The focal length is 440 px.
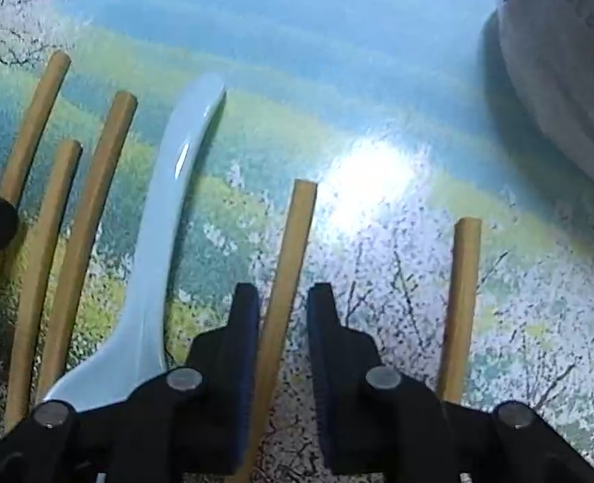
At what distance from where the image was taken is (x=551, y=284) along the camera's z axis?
129 millimetres

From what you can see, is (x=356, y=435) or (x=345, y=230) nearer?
(x=356, y=435)

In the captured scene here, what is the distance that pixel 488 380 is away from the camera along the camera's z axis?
12.6cm

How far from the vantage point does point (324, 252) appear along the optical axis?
135 mm

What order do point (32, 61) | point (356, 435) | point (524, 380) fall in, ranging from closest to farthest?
point (356, 435), point (524, 380), point (32, 61)

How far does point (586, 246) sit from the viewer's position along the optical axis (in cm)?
12.9

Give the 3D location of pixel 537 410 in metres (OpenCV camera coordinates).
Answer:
(0.081, 0.060, 0.124)

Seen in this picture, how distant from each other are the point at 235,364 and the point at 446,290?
2.94 inches

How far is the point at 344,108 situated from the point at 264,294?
6.6 centimetres

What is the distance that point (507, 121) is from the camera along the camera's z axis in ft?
0.45

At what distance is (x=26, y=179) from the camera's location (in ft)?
0.47

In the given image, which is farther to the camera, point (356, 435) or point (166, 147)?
point (166, 147)

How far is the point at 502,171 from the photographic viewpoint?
0.441ft

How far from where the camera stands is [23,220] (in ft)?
0.47

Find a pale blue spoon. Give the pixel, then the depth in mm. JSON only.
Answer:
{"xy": [162, 235], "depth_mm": 126}

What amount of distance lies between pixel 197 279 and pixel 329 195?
5.0cm

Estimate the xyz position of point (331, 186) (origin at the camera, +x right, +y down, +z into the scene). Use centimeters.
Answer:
(1.1, -1.7, 13.7)

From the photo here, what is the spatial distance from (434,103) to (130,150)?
10.8 centimetres
